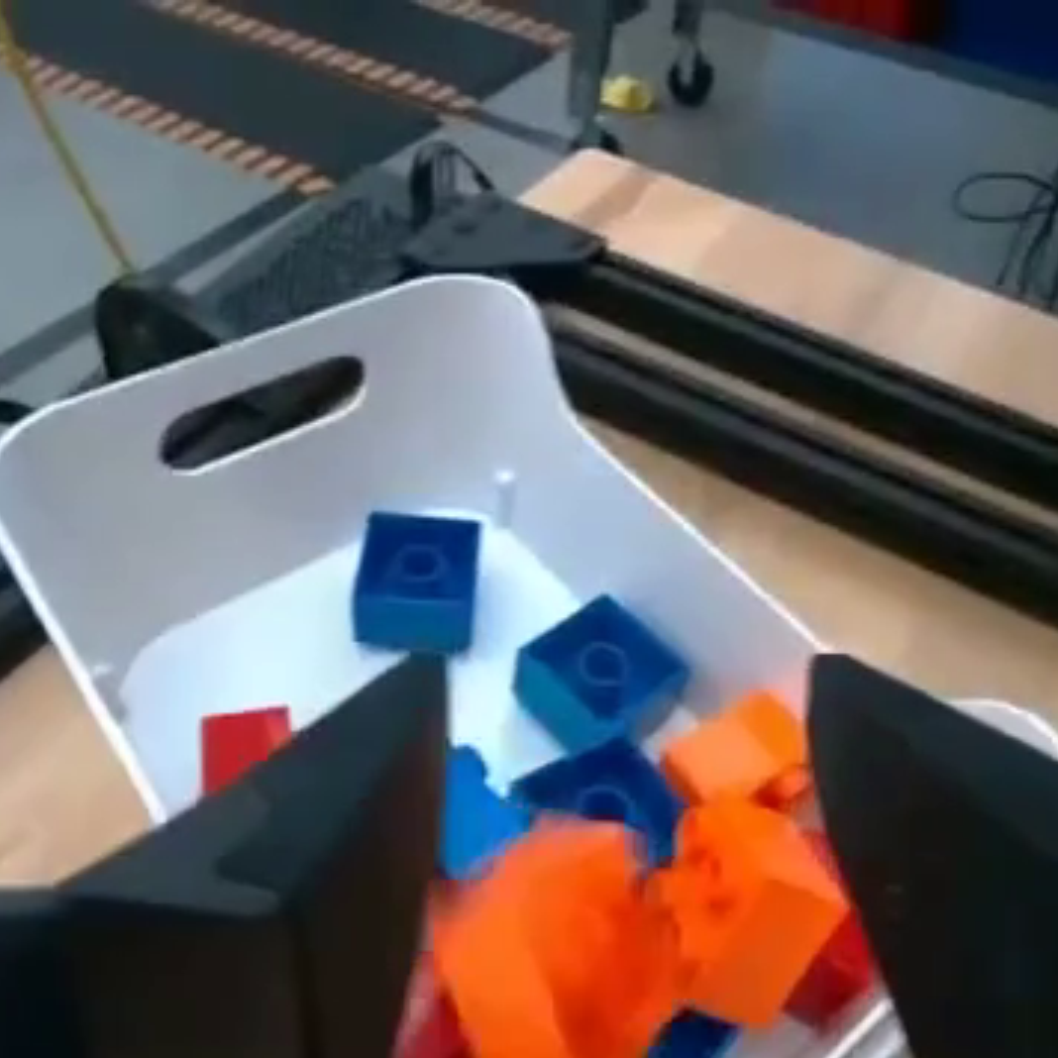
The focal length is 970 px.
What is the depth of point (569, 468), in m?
0.267
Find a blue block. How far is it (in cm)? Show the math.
Position in the image: (414, 592)
Edge pixels: (357, 577), (472, 589)
Size in pixels = sqrt((472 - 357)^2 + (589 - 577)^2) = 116 px
True size: about 3.2 cm
Distance = focal length * true size / size in pixels = 970 * 3.2 / 116 = 26.8 cm
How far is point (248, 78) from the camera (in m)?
2.181
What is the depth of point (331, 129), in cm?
203.5
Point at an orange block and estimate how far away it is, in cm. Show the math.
Position in the image: (750, 896)
Edge pixels: (685, 982), (794, 823)
Size in pixels = sqrt((794 - 685)^2 + (982 - 823)^2) = 193 px
True size: about 3.8 cm
Distance = focal length * true size / size in pixels = 970 * 3.8 / 193 = 19.1 cm
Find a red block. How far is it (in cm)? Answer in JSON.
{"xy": [242, 738], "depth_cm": 22.9}
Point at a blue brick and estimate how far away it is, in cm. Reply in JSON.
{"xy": [604, 786], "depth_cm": 22.9}
